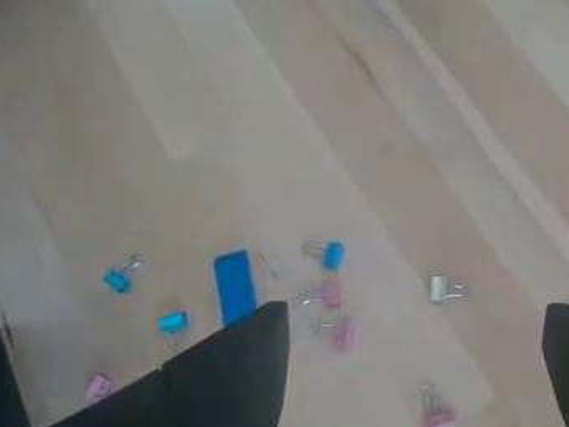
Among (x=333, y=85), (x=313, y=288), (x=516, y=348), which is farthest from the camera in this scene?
(x=333, y=85)

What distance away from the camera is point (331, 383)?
1.036 ft

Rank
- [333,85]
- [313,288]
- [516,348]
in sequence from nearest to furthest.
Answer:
1. [516,348]
2. [313,288]
3. [333,85]

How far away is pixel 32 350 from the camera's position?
1.195ft

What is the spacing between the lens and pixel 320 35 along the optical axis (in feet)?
1.238

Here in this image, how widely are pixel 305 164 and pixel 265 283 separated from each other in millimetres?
81

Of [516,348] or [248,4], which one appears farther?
[248,4]

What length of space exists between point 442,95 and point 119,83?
22.6 cm

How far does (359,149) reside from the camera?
1.141 feet

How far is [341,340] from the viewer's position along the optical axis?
319mm

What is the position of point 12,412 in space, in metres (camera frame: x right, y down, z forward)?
(-0.164, 0.122, 0.351)

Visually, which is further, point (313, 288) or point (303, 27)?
point (303, 27)

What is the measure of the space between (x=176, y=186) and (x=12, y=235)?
117 mm

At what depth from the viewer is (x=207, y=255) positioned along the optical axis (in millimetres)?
353

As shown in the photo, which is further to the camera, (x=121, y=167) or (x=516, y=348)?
(x=121, y=167)

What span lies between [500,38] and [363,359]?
0.229m

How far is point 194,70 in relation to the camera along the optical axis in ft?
1.291

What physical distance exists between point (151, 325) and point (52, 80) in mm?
197

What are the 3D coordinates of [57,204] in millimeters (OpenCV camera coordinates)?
(-150, -5, 390)

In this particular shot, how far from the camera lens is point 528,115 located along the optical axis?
0.327 metres

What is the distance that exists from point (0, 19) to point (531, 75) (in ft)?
1.282

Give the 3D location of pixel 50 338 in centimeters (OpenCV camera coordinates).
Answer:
(-14.6, 8.0, 36.4)

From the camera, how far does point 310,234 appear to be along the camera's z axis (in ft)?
1.117
